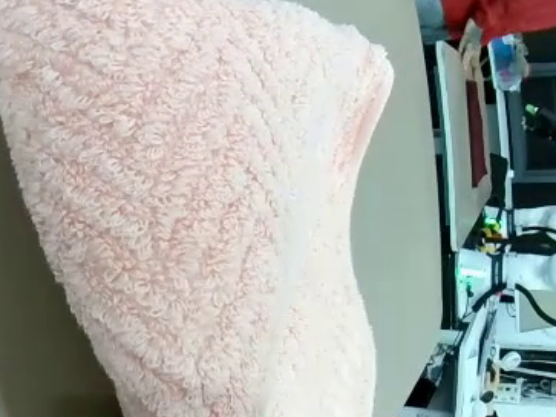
> Kindly provide the distance between the point at 98,147 and the point at 305,66.
A. 26 millimetres
B. 92 millimetres
C. 60 millimetres
D. 39 millimetres
C
> The point at 114,170 is how far from the point at 62,255?
A. 9 millimetres
B. 20 millimetres
B
> What's the distance to the point at 62,255 from the camera position?
A. 102 millimetres
B. 208 millimetres
A
